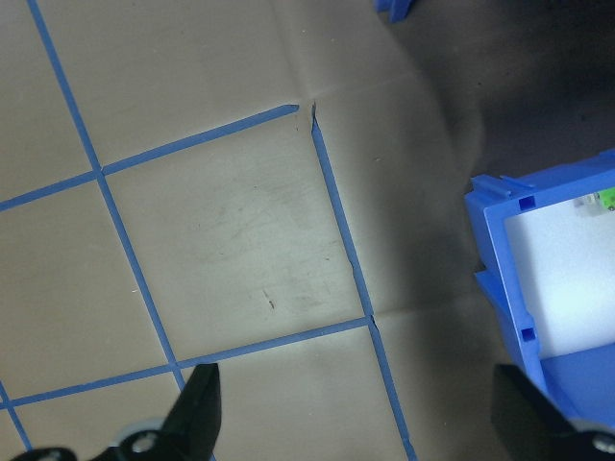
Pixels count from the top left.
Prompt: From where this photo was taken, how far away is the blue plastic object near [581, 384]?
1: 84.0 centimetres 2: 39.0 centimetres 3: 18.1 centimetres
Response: 2

